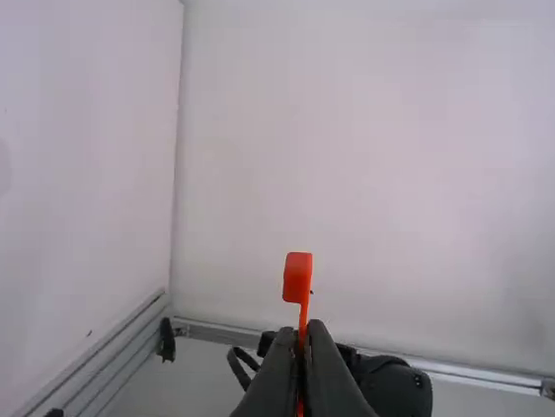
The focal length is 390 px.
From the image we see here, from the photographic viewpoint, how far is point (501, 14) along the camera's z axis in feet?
2.520

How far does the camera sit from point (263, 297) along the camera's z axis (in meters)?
0.990

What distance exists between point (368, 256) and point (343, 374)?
88.8cm

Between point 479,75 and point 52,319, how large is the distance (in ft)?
3.064

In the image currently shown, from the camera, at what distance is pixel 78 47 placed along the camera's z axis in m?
0.570

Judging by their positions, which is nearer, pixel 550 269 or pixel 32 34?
pixel 32 34

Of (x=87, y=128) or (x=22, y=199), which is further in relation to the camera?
(x=87, y=128)

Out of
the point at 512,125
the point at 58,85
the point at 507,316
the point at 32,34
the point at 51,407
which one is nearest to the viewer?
the point at 32,34

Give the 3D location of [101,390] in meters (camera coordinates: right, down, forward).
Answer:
(-0.313, 0.325, 0.705)

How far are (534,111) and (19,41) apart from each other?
0.942 m

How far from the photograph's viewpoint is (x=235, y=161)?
0.940 metres

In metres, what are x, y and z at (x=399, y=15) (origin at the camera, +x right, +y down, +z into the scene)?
(0.271, -0.429, 0.831)

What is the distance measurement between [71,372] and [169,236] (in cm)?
40.2

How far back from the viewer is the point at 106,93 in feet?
2.136

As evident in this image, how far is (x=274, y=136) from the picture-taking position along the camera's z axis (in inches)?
36.00

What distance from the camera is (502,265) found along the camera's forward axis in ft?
2.885

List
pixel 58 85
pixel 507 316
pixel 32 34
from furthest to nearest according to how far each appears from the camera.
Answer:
pixel 507 316 > pixel 58 85 > pixel 32 34

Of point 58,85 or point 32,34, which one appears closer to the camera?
point 32,34

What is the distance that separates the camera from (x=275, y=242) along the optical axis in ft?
3.143

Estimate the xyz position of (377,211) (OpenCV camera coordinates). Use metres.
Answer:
(0.238, 0.008, 0.903)

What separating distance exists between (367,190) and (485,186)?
26.8cm

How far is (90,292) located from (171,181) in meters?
0.350

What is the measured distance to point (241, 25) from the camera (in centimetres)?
88.2
